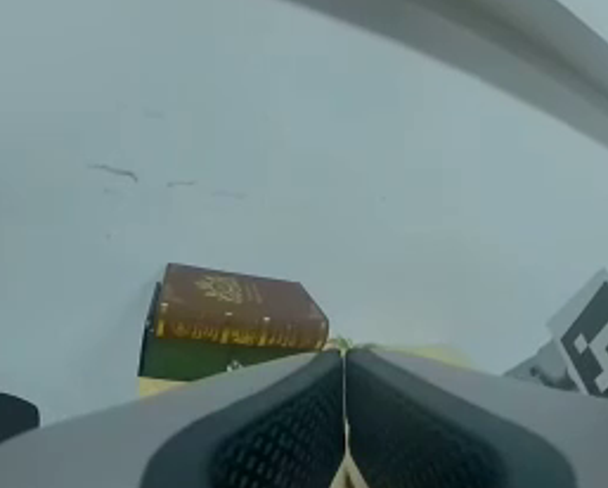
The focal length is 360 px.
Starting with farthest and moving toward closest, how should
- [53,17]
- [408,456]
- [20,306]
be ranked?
[20,306] → [53,17] → [408,456]

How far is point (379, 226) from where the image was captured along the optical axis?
66.1 centimetres

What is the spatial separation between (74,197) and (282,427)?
21.33 inches

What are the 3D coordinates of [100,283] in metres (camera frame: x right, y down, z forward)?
(-0.318, 0.068, 0.533)

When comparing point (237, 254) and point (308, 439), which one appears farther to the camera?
point (237, 254)

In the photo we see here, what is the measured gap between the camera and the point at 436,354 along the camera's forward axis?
727 mm

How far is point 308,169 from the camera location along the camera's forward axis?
59.3cm

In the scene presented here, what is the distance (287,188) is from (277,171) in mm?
32

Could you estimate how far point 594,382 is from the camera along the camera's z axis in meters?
0.156

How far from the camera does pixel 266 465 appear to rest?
76mm

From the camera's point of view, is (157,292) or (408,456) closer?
(408,456)

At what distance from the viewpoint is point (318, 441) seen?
0.311 ft

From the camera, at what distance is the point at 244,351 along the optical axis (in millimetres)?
463

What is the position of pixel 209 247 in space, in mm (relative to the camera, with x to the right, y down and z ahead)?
(-152, 8, 574)

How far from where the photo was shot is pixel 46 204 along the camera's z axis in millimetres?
480

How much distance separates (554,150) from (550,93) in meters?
0.151

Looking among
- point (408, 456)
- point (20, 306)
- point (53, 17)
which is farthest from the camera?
point (20, 306)

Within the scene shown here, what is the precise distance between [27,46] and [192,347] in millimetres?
492

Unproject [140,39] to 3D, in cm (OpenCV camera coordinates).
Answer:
(-25.3, -29.8, 46.1)

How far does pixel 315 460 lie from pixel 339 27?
24.86 inches

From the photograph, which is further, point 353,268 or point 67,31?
point 353,268

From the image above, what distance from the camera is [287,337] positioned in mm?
470

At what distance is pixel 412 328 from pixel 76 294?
631 mm
